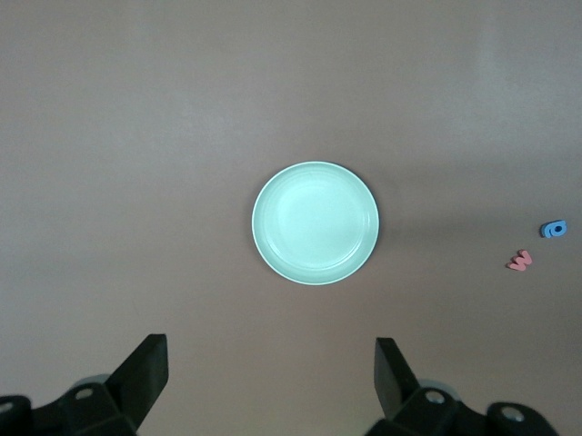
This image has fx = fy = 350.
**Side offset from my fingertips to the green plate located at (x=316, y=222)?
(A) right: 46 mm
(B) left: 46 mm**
A

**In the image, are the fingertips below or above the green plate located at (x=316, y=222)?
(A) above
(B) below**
B

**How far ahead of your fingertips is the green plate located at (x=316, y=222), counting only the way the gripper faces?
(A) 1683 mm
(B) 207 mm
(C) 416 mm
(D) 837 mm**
C

